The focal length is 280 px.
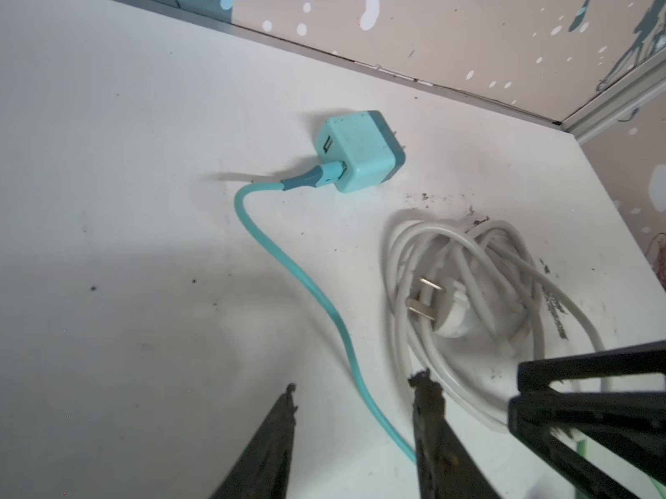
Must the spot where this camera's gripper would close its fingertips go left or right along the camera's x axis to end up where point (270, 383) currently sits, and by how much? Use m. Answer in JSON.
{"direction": "left", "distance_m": 0.033}

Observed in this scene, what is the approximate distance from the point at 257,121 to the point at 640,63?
574mm

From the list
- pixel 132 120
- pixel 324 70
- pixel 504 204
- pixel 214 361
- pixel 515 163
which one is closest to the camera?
pixel 214 361

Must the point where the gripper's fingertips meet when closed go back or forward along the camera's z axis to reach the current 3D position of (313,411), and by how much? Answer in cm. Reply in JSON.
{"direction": "forward", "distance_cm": 3.2}

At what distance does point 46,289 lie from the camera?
0.108 m

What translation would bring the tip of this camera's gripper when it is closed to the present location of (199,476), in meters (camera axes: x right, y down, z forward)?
(-0.053, 0.027, 0.010)

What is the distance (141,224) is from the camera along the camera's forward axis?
0.128 metres

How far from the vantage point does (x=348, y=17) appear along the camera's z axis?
243 millimetres

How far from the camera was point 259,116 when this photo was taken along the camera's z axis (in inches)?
6.97

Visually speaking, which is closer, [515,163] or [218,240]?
[218,240]

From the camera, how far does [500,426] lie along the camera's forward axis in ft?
0.533

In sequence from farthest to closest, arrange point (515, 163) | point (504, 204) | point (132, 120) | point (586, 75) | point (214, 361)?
point (586, 75), point (515, 163), point (504, 204), point (132, 120), point (214, 361)

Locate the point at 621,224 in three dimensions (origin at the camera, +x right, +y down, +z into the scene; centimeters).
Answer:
(41.6, -3.4, 37.4)

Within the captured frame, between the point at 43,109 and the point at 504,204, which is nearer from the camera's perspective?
the point at 43,109

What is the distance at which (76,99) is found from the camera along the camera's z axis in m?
0.136

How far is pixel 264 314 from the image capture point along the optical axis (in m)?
0.135

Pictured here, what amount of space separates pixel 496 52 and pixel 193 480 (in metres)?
0.436

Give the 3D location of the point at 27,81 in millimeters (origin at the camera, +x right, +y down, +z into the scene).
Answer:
(-133, -69, 131)

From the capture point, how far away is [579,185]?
1.178 feet

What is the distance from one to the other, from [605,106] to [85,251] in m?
0.660

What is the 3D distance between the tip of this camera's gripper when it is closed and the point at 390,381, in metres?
0.060

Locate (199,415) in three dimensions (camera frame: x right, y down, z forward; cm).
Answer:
(-5.0, 5.9, 11.2)

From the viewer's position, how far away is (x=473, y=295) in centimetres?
16.7

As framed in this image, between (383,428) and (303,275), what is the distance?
8.0cm

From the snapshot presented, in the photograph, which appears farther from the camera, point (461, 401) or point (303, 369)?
point (461, 401)

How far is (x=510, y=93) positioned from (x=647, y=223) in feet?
0.974
